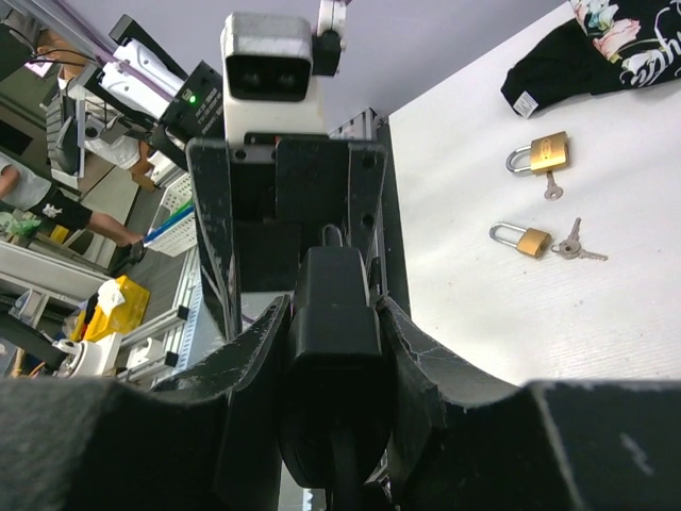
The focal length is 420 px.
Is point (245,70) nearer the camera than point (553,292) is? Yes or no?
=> yes
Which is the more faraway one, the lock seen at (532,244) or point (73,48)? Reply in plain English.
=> Depth comparison of the lock seen at (532,244) and point (73,48): the farther is point (73,48).
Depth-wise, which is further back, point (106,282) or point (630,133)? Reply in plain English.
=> Between point (106,282) and point (630,133), the more distant from the lens is point (106,282).
